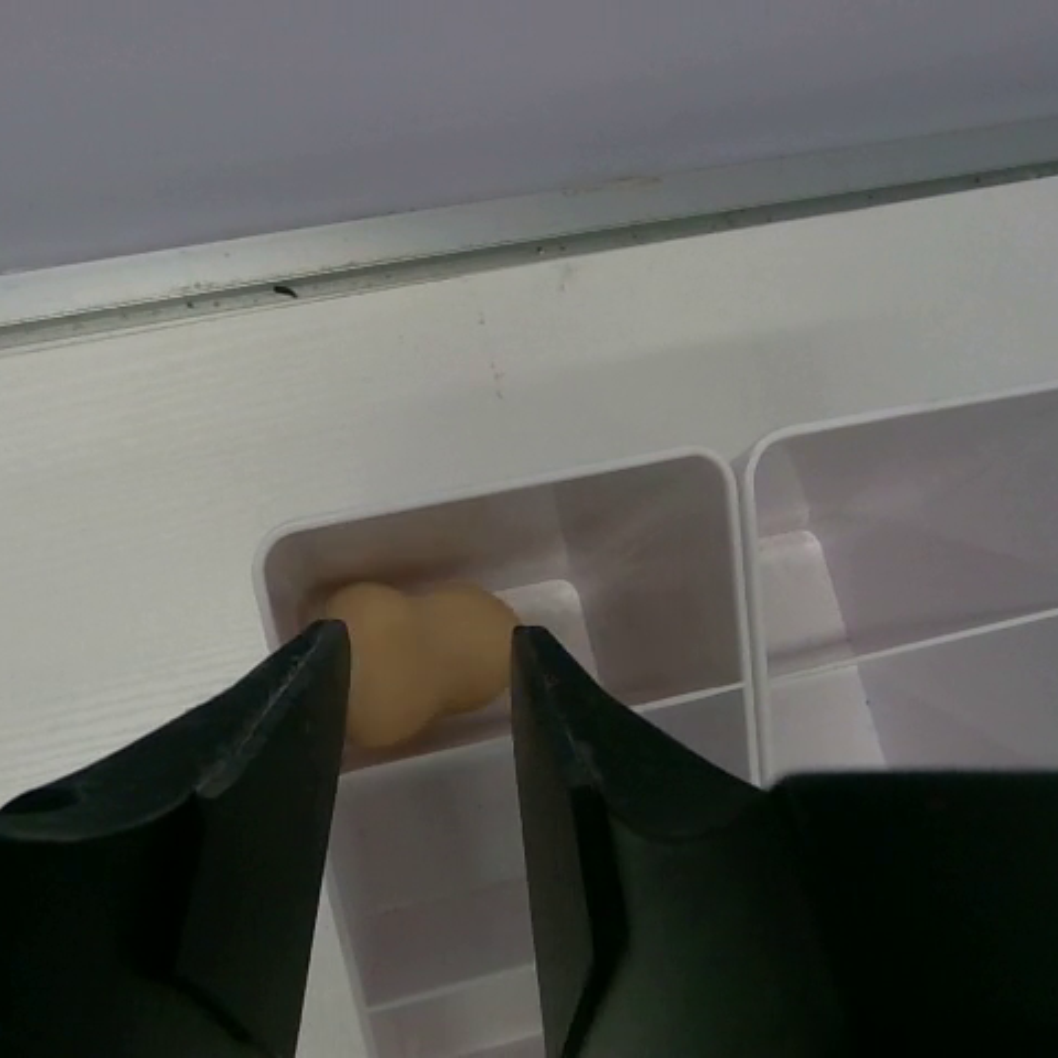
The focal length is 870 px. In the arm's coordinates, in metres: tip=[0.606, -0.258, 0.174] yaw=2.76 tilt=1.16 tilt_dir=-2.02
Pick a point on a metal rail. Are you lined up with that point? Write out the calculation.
Metal rail: pixel (492, 232)
Where the gripper would land, going straight down: (382, 706)
Error right in the image ≈ 0.039 m
Error up in the image ≈ 0.186 m
Image right, in the arm's axes = (cos(yaw), sin(yaw)) = (cos(2.76), sin(2.76)) = (-0.928, 0.372)
Image up, in the arm's axes = (-sin(yaw), cos(yaw)) = (-0.372, -0.928)
Move = error right × image right + error up × image up = 0.039 × (-0.928, 0.372) + 0.186 × (-0.372, -0.928) = (-0.105, -0.158) m
Goal = tip + move = (0.606, -0.258) + (-0.105, -0.158) = (0.501, -0.416) m
Length of the move = √((-0.105)² + (-0.158)²) = 0.190 m
Lined up (within 0.02 m)? 0.190 ≥ 0.02, so no
